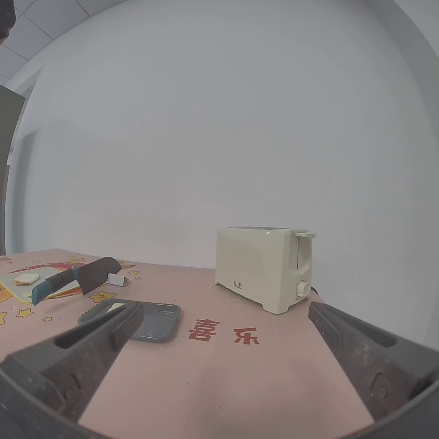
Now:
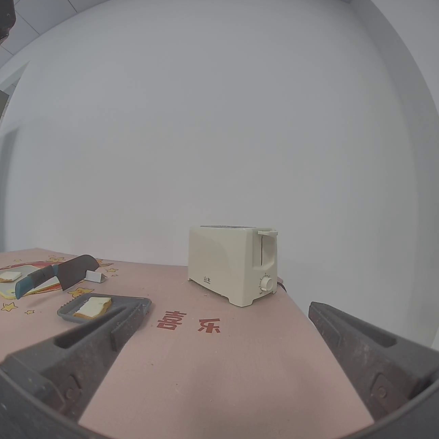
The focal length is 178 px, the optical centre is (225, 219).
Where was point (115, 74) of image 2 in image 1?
[133, 74]
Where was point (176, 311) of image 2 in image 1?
[207, 320]
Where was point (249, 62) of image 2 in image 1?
[270, 57]
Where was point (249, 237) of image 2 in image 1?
[286, 239]
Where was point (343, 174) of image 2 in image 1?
[371, 172]
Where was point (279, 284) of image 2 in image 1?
[312, 289]
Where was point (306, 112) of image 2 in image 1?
[332, 108]
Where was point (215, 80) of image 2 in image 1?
[236, 76]
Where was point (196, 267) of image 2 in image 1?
[225, 271]
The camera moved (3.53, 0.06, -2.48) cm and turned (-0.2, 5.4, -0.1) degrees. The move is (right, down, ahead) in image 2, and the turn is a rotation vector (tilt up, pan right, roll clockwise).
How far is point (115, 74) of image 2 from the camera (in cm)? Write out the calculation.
In image 1: (133, 74)
Lens distortion: too large to triangulate
Depth by eye ~ 68.7 cm
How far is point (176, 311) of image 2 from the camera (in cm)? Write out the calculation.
In image 1: (207, 320)
Lens distortion: too large to triangulate
Depth by eye ~ 31.3 cm
